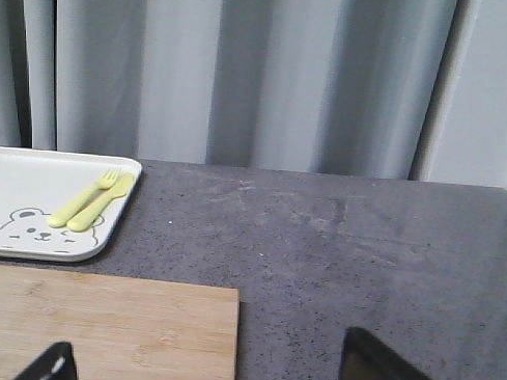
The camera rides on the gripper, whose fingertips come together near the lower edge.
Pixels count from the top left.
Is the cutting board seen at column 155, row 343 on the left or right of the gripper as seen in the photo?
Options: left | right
left
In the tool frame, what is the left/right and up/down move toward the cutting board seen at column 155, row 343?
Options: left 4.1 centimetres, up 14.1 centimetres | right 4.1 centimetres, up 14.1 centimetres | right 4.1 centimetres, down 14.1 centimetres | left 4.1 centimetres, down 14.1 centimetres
left 4.1 centimetres, down 14.1 centimetres
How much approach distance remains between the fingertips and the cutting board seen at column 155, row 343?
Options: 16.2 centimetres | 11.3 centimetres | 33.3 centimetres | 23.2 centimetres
23.2 centimetres
